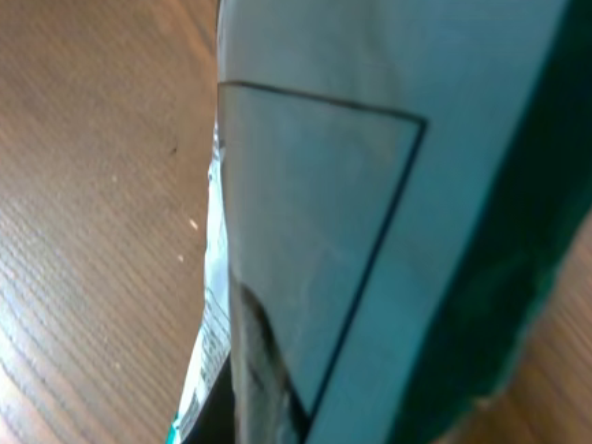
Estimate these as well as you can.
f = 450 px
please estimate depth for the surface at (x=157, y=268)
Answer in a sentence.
The surface at (x=157, y=268) sits 213 millimetres from the camera.
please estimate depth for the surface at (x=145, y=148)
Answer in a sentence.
The surface at (x=145, y=148) sits 215 millimetres from the camera.
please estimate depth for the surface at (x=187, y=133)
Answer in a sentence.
The surface at (x=187, y=133) sits 222 millimetres from the camera.
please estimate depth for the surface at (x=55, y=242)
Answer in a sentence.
The surface at (x=55, y=242) sits 198 millimetres from the camera.
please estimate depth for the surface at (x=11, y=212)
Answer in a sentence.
The surface at (x=11, y=212) sits 192 millimetres from the camera.
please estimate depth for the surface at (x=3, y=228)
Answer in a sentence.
The surface at (x=3, y=228) sits 191 millimetres from the camera.
